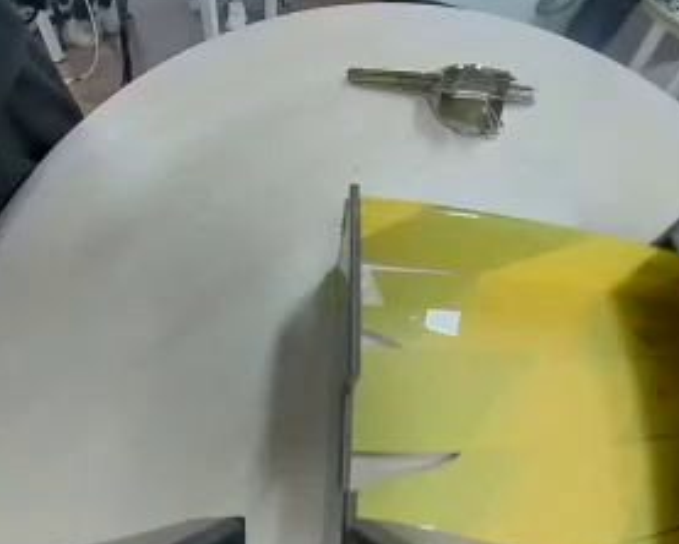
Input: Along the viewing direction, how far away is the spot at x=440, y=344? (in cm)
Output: Relative to the camera, the spot at x=440, y=344 sits at a depth of 15.8 cm.
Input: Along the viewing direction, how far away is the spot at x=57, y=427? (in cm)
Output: Relative to the camera, the spot at x=57, y=427 sits at a depth of 12.9 cm.
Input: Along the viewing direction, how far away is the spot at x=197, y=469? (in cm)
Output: Relative to the camera, the spot at x=197, y=469 sits at a depth of 13.0 cm.
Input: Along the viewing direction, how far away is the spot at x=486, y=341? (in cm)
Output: Relative to the camera, the spot at x=486, y=341 sits at a depth of 17.3 cm.
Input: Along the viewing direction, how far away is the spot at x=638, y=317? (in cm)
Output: Relative to the camera, the spot at x=638, y=317 sits at a depth of 19.6 cm.
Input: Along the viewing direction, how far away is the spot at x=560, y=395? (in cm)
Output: Relative to the camera, the spot at x=560, y=395 sits at a depth of 16.5 cm.
